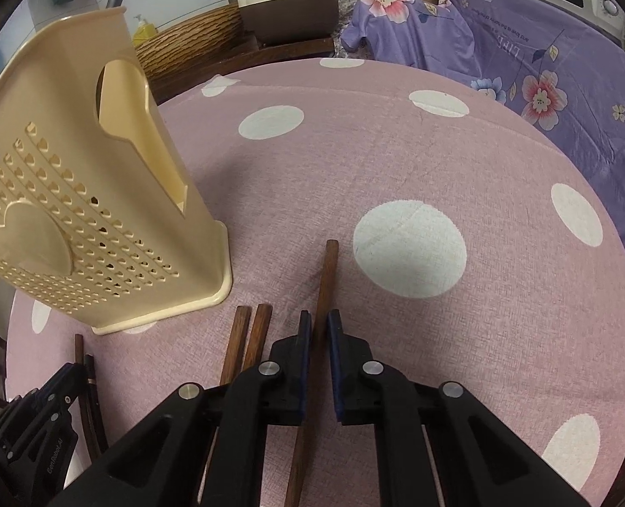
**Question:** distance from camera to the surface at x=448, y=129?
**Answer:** 20.2cm

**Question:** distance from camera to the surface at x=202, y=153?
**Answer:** 23.3cm

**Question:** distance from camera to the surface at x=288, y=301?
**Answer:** 14.0cm

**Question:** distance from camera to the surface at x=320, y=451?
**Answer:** 9.7cm

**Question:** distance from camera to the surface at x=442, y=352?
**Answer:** 11.2cm

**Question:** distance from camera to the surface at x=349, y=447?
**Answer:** 9.6cm

